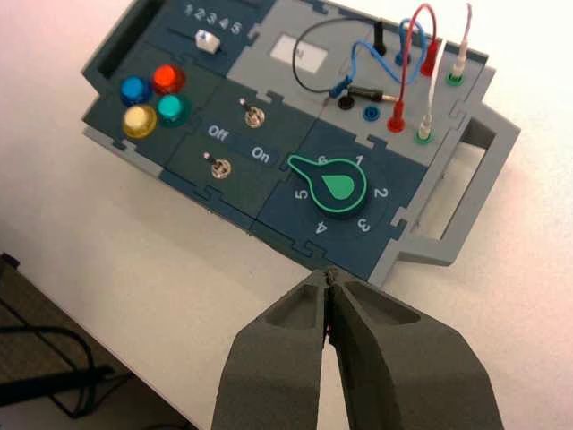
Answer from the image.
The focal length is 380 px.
### Now determine: the knob at 336,185 or the surface at 141,242, which is farther from the camera? Write n/a for anything that's not in the picture.
the surface at 141,242

